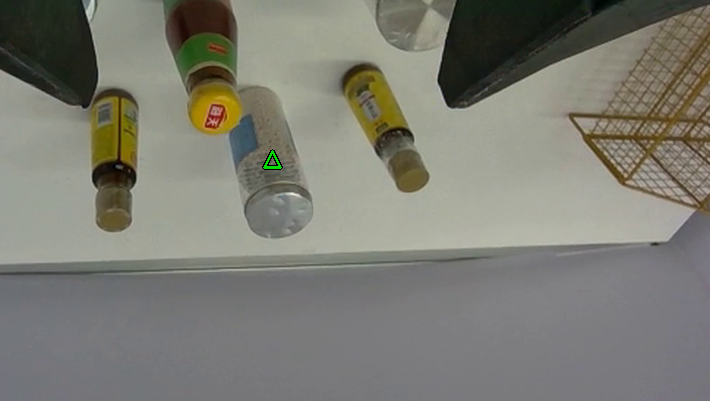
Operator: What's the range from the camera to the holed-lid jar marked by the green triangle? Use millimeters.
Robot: That's 495mm.
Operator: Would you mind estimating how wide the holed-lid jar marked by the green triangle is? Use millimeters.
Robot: Best guess: 55mm.
